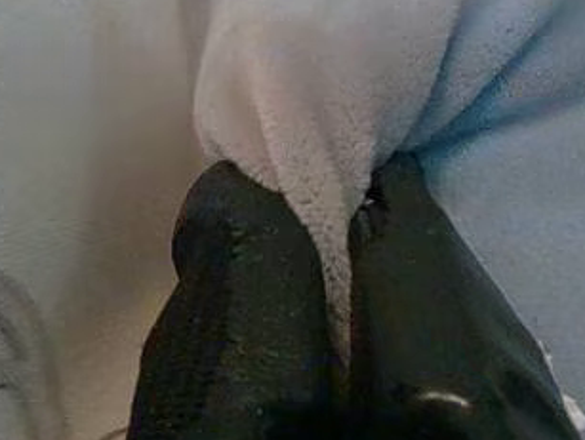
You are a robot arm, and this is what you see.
depth gap the spot at pixel x=555, y=206 vs the spot at pixel x=162, y=330 - 31 mm
the spot at pixel x=305, y=303 distance from viewpoint - 68 mm
the spot at pixel x=254, y=63 camera distance - 83 mm
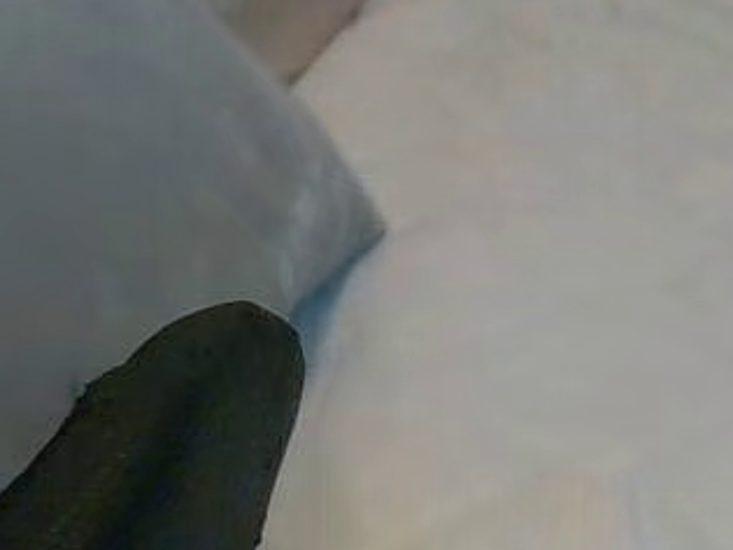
the spot at pixel x=482, y=213 distance from viewpoint - 561 mm
the spot at pixel x=5, y=506 camera distance - 69 mm
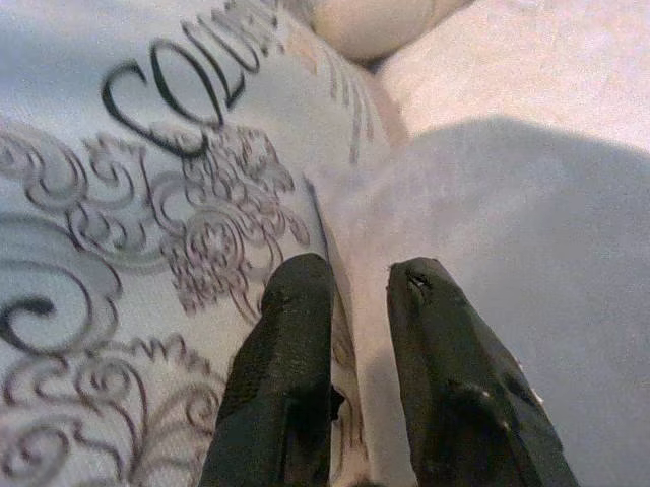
the spot at pixel x=324, y=416 distance from viewpoint - 65 mm
the spot at pixel x=217, y=124 camera distance - 177 mm
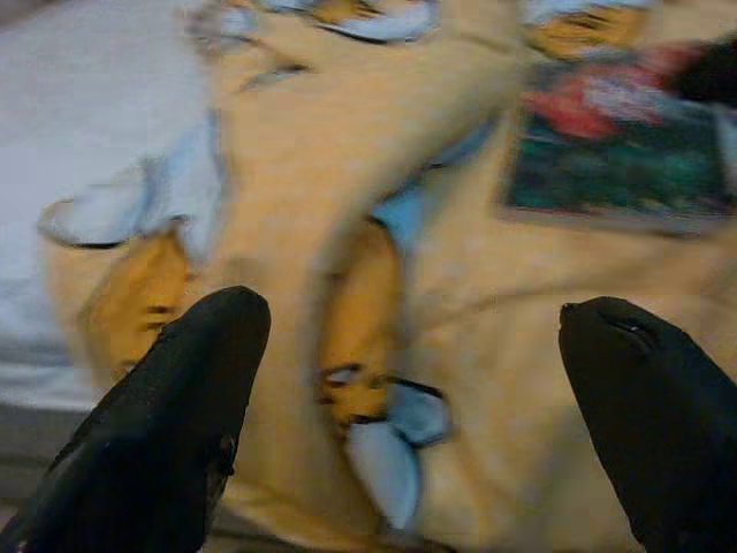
the spot at pixel x=504, y=127 distance from viewpoint - 366 mm
the spot at pixel x=369, y=423 camera distance - 297 mm
